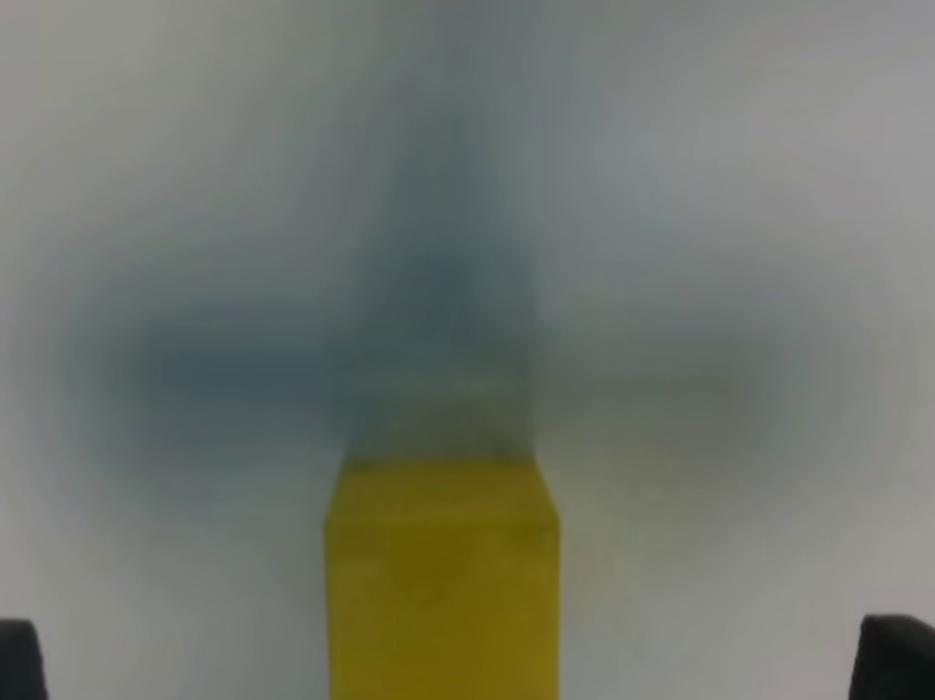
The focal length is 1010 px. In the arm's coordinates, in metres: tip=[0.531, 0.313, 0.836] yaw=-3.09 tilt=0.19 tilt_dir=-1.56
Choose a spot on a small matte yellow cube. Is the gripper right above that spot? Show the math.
Small matte yellow cube: at (443, 549)
Spot straight below the gripper: (450, 505)
Error right in the picture ≈ -0.001 m
Error up in the picture ≈ -0.007 m
Picture right, in the arm's axes = (cos(yaw), sin(yaw)) = (cos(-3.09), sin(-3.09)) = (-0.999, -0.052)
Picture up, in the arm's axes = (-sin(yaw), cos(yaw)) = (0.052, -0.999)
Move = error right × picture right + error up × picture up = -0.001 × (-0.999, -0.052) + (-0.007) × (0.052, -0.999) = (0.001, 0.007) m
New position = tip + move = (0.531, 0.313) + (0.001, 0.007) = (0.532, 0.320) m
Distance to move = √(0.001² + 0.007²) = 0.007 m
Lined up (within 0.02 m)? 0.007 < 0.02, so yes
